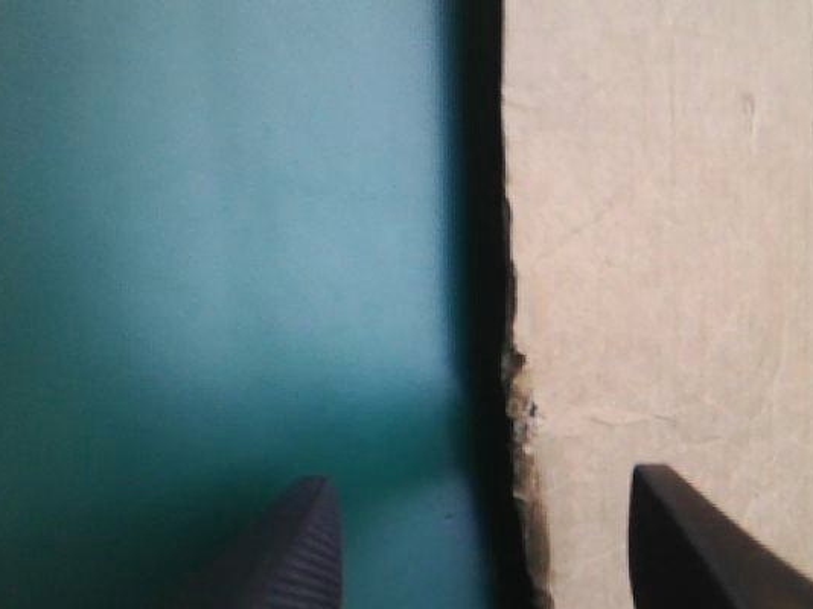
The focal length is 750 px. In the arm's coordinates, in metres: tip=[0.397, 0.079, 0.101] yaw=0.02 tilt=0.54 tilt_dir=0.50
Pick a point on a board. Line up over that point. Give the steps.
Board: pixel (725, 274)
Where the gripper would land: (417, 480)
Gap right in the image ≈ 0.080 m
Gap up in the image ≈ 0.034 m
Image right, in the arm's axes = (cos(yaw), sin(yaw)) = (cos(0.02), sin(0.02)) = (1.000, 0.020)
Image up, in the arm's axes = (-sin(yaw), cos(yaw)) = (-0.020, 1.000)
Move = gap right * image right + gap up * image up = 0.080 * (1.000, 0.020) + 0.034 * (-0.020, 1.000) = (0.079, 0.036) m
Goal = tip + move = (0.397, 0.079) + (0.079, 0.036) = (0.476, 0.115) m
Length of the move = sqrt(0.079^2 + 0.036^2) = 0.087 m
Lined up to begin with (within 0.02 m)? 0.087 >= 0.02, so no
